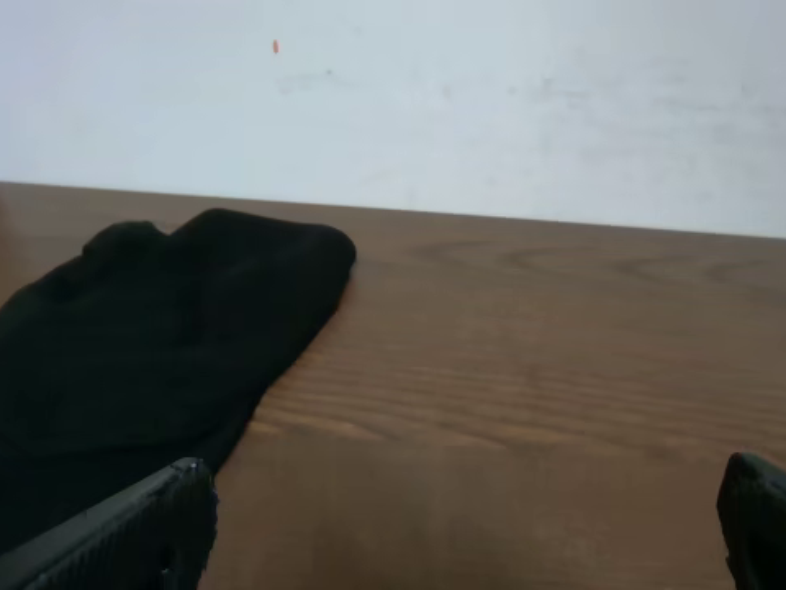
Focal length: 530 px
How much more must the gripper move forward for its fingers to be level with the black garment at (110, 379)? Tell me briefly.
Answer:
Close to 0.176m.
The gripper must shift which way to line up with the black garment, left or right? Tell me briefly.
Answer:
The answer is left.
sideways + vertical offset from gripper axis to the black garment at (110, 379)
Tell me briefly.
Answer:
It's 0.197m to the left and 0.102m down.
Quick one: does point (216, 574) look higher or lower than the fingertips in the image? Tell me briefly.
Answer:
In the image, point (216, 574) appears lower than the fingertips.
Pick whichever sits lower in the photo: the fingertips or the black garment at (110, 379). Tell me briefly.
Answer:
The fingertips are lower in the photo.
